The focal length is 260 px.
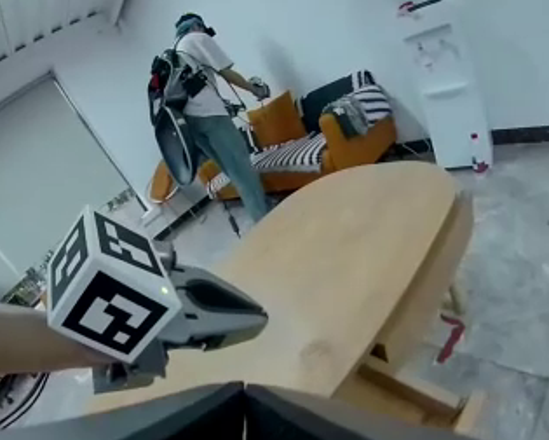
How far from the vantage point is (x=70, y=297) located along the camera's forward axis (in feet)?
0.390

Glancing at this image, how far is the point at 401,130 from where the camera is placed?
5.397 ft

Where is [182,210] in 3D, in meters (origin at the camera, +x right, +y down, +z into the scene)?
(-1.086, -0.129, 3.002)

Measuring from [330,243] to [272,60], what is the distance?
1.924 metres

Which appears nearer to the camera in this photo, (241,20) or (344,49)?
(344,49)

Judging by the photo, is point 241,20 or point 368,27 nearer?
point 368,27

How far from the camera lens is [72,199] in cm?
251.4

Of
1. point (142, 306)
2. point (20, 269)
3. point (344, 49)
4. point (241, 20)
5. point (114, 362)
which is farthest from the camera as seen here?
point (20, 269)

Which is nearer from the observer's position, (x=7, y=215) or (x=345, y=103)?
(x=345, y=103)

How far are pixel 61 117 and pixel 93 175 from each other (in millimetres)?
772

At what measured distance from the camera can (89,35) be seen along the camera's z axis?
2.376 m

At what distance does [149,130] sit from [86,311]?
10.913ft

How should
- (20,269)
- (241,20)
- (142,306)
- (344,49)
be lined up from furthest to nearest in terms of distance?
(20,269) > (241,20) > (344,49) > (142,306)

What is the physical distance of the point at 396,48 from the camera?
4.474ft

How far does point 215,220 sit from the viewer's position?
261.7cm

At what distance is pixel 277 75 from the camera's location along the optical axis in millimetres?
1995

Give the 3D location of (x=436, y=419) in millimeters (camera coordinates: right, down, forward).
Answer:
(205, 233, 240)

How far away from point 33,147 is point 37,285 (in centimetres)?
154.9

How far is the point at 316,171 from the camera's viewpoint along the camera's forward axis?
1.477 metres

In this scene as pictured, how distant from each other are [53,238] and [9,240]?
49.6 centimetres

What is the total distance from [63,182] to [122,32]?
6.327 ft

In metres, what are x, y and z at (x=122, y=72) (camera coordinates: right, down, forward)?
(-1.724, -1.792, 2.667)

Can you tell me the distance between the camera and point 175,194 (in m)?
2.784
